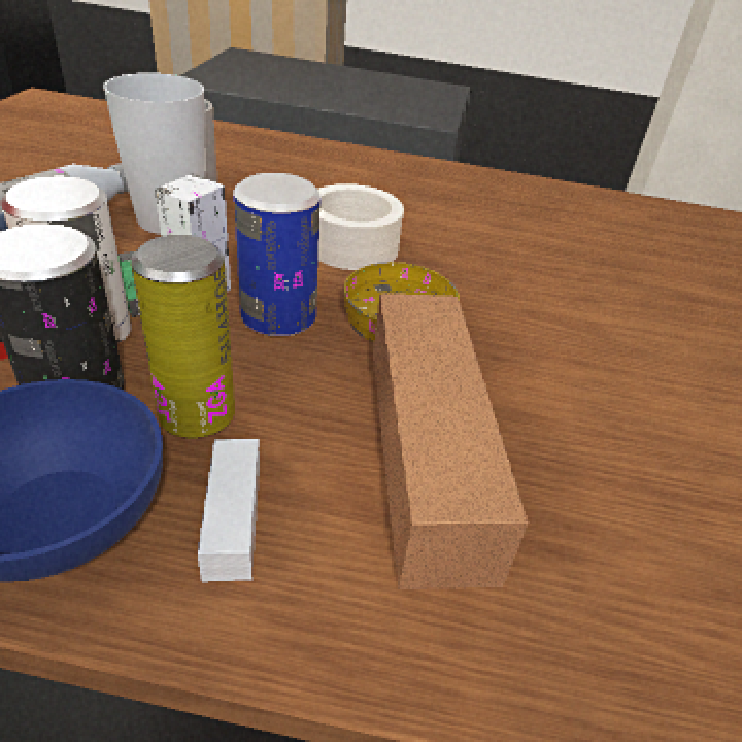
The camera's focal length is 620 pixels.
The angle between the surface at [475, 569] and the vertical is 0 deg.
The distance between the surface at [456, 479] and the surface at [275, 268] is 24 cm.
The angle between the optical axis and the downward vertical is 51 deg.
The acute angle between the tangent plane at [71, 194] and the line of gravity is 90 deg.
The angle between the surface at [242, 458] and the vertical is 90 deg.
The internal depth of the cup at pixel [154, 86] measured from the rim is 13 cm.
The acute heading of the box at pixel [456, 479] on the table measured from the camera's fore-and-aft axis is 8 deg.
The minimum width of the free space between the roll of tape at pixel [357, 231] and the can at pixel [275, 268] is 7 cm.
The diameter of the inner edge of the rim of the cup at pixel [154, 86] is 9 cm.
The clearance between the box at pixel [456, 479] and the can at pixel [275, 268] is 6 cm.
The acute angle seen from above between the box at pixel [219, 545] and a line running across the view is 85 deg.
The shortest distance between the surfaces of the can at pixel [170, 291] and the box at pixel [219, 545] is 3 cm.
